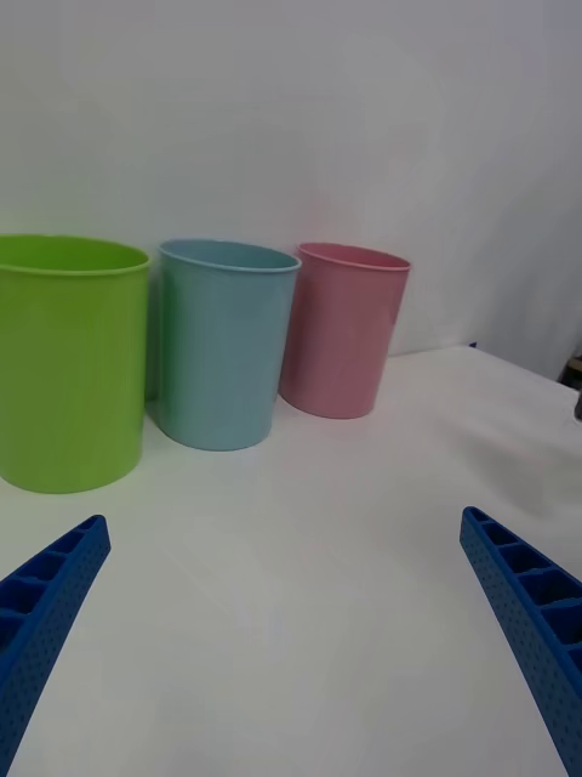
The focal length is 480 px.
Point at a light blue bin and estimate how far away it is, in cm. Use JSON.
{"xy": [221, 346], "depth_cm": 49.3}
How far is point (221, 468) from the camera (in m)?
0.524
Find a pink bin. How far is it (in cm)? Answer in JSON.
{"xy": [342, 329], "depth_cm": 60.8}
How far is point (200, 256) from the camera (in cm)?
57.9
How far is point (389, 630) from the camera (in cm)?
36.9
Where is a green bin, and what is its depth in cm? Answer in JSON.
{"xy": [68, 364], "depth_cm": 40.2}
